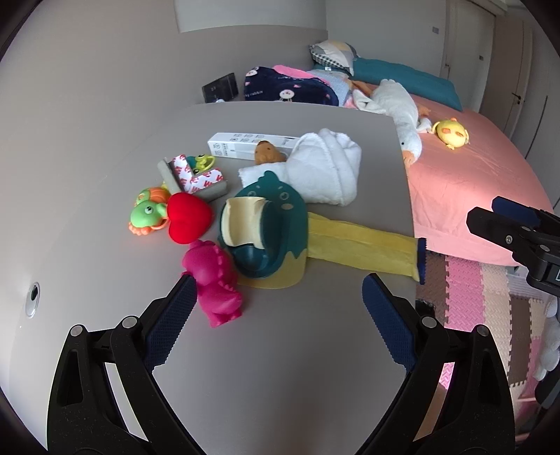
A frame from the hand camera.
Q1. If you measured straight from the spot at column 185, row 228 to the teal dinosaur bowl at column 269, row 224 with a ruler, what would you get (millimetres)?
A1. about 84 millimetres

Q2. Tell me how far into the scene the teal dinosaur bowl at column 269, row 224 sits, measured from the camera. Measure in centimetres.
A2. about 14.8 centimetres

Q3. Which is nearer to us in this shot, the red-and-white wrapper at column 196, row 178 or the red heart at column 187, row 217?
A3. the red heart

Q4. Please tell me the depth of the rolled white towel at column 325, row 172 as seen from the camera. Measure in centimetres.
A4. about 18.0 centimetres

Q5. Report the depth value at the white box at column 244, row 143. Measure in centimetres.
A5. about 26.1 centimetres

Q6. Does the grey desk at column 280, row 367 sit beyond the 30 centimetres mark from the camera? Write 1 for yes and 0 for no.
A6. 0

